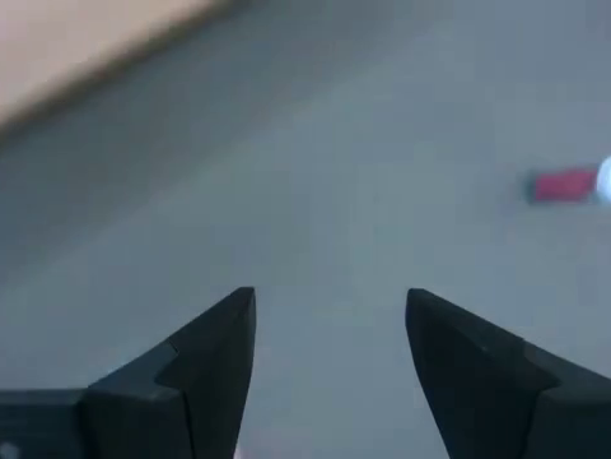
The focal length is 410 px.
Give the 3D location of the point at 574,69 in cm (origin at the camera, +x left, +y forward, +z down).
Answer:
(-18.4, 28.5, -10.9)

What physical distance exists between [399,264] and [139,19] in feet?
0.663

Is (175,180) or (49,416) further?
(175,180)

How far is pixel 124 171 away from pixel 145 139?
0.022 metres

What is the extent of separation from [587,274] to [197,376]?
12.91 inches

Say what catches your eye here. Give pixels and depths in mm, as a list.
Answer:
- small pink bottle [587,182]: 239 mm

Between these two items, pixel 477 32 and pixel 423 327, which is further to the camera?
pixel 477 32

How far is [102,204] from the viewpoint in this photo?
0.234 meters

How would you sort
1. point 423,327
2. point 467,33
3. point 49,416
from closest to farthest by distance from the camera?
point 49,416 < point 423,327 < point 467,33

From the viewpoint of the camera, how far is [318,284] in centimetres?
26.4

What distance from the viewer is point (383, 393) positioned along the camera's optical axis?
27.6cm

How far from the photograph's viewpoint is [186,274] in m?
0.246

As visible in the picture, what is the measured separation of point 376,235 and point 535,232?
118 mm

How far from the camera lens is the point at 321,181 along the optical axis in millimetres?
260

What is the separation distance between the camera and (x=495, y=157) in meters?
0.281

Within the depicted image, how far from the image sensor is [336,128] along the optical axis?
260mm

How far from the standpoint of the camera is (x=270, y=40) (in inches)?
9.80

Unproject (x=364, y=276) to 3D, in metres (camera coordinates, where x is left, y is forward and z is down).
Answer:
(-0.038, 0.270, 0.030)
